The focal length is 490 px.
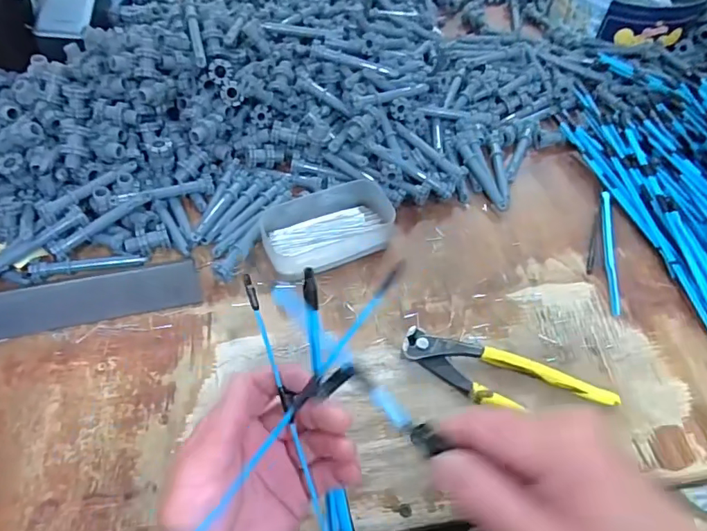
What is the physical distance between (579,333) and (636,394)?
0.061 meters

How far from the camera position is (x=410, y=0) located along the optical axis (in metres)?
0.729

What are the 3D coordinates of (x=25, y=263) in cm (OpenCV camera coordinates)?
(-28.1, -0.2, 41.5)

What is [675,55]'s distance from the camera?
0.679 m

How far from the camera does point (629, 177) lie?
51.4 cm

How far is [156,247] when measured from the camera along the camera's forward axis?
17.49 inches

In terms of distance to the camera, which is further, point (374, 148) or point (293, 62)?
point (293, 62)

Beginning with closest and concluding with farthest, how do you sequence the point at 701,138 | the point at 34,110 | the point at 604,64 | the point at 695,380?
the point at 695,380, the point at 34,110, the point at 701,138, the point at 604,64

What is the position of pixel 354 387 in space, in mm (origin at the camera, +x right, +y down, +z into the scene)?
(1, 95, 386)

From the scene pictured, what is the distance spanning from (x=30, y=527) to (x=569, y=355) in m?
0.412

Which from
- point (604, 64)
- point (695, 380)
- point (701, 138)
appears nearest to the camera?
point (695, 380)

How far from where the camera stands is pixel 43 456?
1.118 ft

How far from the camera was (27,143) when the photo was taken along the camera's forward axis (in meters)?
0.446

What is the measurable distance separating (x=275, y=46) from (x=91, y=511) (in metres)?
0.480

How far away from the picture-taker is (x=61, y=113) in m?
0.461

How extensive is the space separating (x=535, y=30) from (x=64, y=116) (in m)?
0.666

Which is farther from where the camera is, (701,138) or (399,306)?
(701,138)

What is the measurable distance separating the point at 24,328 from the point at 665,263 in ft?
1.890

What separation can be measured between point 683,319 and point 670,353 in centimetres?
3.8

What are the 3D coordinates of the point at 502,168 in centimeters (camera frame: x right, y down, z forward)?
(16.1, -10.5, 54.2)

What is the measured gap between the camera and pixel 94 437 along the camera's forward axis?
350mm

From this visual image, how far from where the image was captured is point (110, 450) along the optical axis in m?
0.346

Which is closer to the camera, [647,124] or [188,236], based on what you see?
[188,236]
